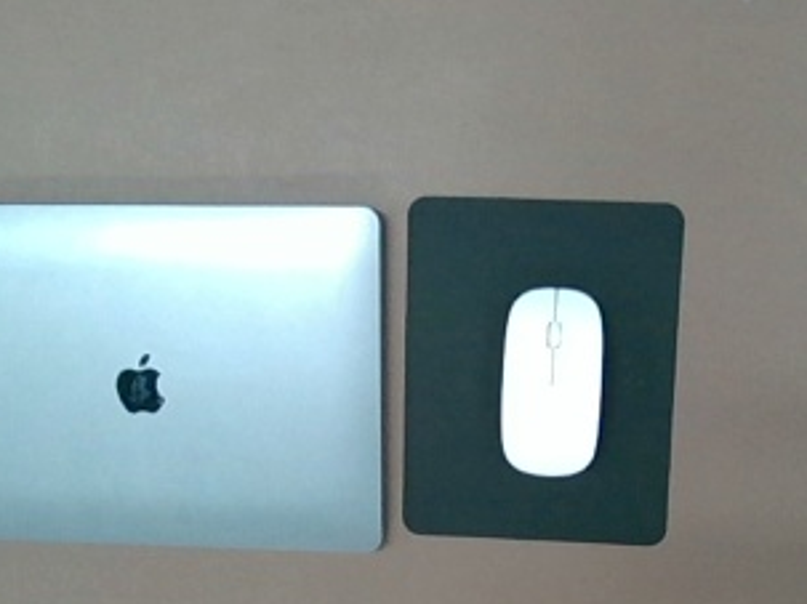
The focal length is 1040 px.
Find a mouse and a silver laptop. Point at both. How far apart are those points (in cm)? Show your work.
Mouse: at (555, 331), depth ≈ 61.0 cm
Silver laptop: at (145, 376), depth ≈ 63.6 cm
Difference across the image ≈ 25.3 cm
Depth difference = 63.6 - 61.0 = 2.6 cm
Straight-line distance = sqrt(difference across the image^2 + depth difference^2) = sqrt(25.3^2 + 2.6^2) = 25.4 cm
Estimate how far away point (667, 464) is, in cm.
63.4
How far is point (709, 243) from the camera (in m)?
0.611
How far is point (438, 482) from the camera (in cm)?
64.5
